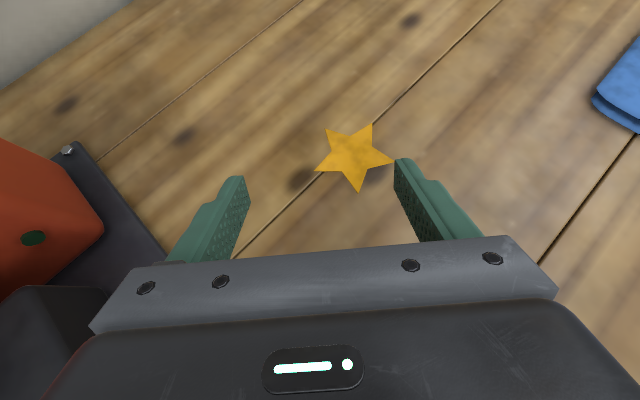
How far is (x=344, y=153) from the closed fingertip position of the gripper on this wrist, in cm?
9.7

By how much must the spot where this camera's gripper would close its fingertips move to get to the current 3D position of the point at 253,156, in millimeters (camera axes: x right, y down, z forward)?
(-64, -31, 97)

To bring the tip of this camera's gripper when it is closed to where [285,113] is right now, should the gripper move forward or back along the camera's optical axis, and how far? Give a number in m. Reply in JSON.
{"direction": "forward", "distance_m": 0.111}

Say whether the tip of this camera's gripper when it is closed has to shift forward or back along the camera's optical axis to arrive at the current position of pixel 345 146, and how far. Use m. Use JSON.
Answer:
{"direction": "forward", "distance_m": 0.091}

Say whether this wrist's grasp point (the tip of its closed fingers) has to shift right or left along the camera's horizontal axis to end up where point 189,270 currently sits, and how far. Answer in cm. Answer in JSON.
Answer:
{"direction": "left", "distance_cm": 3.7}

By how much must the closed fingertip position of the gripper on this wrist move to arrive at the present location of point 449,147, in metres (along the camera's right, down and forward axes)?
(0.119, -0.037, 0.084)

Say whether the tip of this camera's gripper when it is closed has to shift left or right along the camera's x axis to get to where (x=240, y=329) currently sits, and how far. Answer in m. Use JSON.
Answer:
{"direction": "left", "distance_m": 0.017}

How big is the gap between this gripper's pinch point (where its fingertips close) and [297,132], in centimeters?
11.9

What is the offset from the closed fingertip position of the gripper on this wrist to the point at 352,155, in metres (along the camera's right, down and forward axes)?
(0.030, -0.030, 0.087)

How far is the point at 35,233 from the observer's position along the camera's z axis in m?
0.182

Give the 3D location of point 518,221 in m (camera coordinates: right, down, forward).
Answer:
(0.163, 0.018, 0.221)

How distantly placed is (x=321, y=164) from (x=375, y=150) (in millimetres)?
52

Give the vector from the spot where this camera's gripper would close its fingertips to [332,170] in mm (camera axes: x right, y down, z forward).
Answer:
(12, -16, 84)

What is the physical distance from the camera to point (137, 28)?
334 millimetres

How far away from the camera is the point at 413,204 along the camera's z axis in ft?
0.419

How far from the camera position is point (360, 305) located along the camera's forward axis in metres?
0.062

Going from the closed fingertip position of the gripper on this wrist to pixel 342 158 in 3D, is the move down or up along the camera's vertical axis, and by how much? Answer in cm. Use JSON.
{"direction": "up", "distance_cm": 2.7}

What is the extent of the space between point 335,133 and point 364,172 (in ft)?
0.162

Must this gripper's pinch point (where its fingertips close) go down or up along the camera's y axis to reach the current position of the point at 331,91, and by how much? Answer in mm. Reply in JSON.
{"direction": "up", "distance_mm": 101}

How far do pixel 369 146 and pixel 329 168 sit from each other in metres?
0.043
